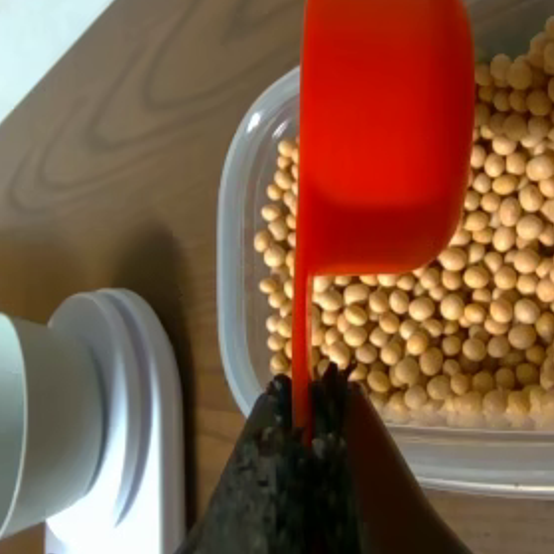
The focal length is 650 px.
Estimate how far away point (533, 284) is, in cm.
17.1
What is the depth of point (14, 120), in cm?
67.9
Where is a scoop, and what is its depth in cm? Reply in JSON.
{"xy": [386, 62], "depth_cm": 9.8}
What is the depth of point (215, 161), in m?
0.369
